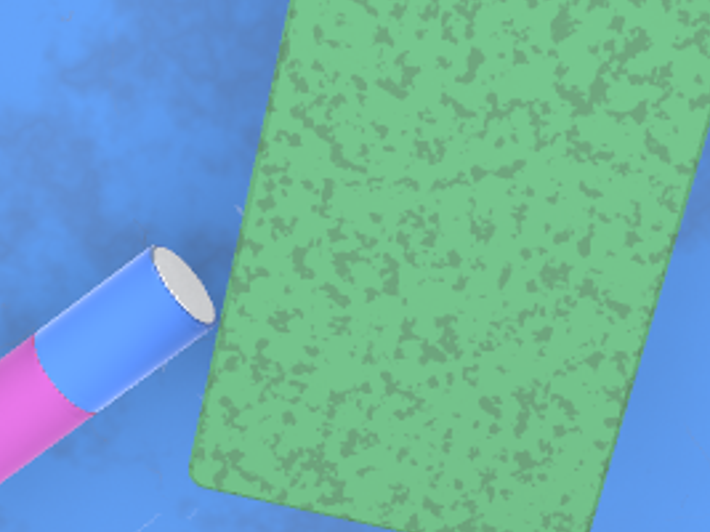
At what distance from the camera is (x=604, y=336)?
10.34 inches

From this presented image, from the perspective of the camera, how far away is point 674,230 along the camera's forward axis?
257 millimetres

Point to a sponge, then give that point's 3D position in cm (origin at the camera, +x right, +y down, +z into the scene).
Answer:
(461, 208), at (1.7, -0.9, 25.7)

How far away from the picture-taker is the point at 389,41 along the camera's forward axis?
250 millimetres

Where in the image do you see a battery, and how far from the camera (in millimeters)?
(49, 387), 292 millimeters

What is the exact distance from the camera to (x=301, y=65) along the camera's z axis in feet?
0.82
